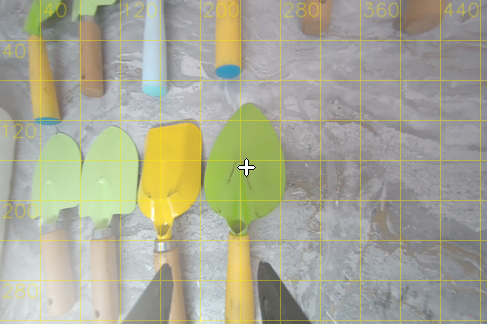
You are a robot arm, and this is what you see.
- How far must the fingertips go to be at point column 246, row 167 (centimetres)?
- 9 centimeters.
